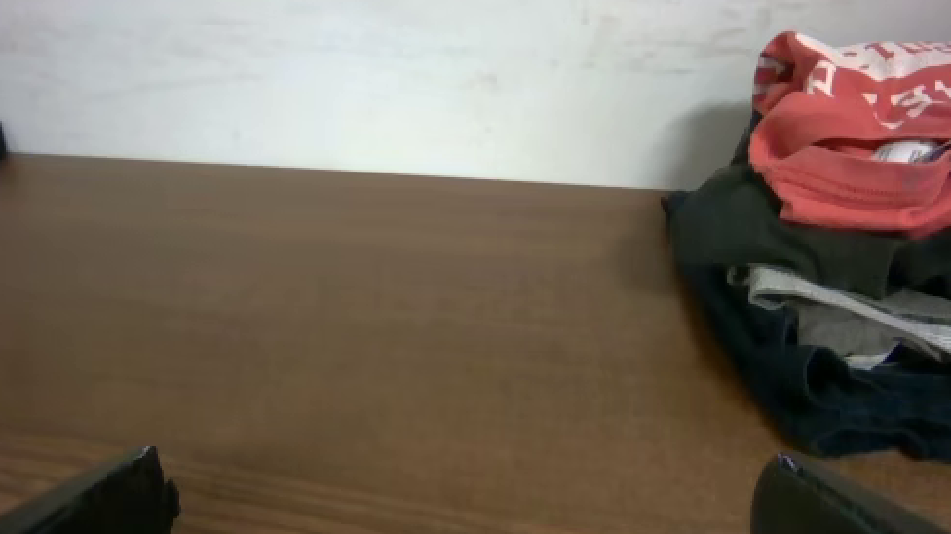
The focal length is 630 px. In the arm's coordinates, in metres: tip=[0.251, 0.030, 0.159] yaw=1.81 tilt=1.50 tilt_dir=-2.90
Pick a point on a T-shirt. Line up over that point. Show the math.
T-shirt: pixel (934, 133)
Going straight down, the gripper lands: below the image
Gap right in the image ≈ 0.248 m
Gap up in the image ≈ 0.258 m
Image right, in the arm's axes = (cos(yaw), sin(yaw)) = (cos(1.81), sin(1.81)) = (-0.237, 0.972)
Image up, in the arm's axes = (-sin(yaw), cos(yaw)) = (-0.972, -0.237)
Move = gap right × image right + gap up × image up = 0.248 × (-0.237, 0.972) + 0.258 × (-0.972, -0.237) = (-0.310, 0.180) m
New position = tip + move = (0.251, 0.030) + (-0.310, 0.180) = (-0.059, 0.210) m
Distance to move = √((-0.310)² + 0.180²) = 0.358 m
Lined up before the move (within 0.02 m)? 0.358 ≥ 0.02, so no
